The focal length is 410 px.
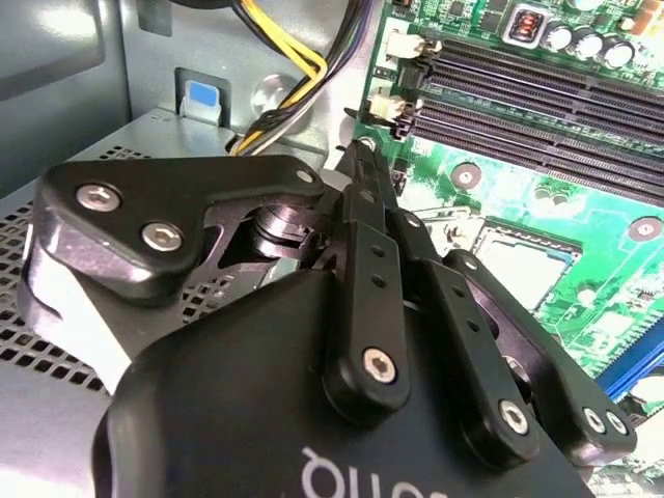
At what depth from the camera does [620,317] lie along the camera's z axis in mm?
194

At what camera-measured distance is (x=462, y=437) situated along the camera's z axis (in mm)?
72

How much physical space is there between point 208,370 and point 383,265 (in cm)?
4.9

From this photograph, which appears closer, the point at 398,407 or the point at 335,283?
the point at 398,407

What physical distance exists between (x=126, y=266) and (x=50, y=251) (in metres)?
0.014

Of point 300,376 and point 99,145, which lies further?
point 99,145

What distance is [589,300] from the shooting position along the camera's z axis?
189 millimetres

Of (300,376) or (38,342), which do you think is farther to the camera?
(38,342)

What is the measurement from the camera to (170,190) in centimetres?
8.4

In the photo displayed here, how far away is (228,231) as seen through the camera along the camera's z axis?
10.3cm

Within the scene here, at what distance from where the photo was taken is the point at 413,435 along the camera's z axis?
0.224 ft

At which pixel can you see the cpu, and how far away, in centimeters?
[516,265], 18.3 centimeters

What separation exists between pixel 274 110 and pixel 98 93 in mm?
85

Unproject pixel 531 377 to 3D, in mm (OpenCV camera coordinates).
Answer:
(52, 33, 105)

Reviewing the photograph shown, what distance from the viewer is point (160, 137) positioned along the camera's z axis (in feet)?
0.568

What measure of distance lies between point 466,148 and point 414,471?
126mm

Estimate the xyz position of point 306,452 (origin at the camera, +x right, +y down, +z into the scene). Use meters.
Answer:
(-0.003, 0.029, 0.057)

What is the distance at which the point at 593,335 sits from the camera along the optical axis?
8.00 inches
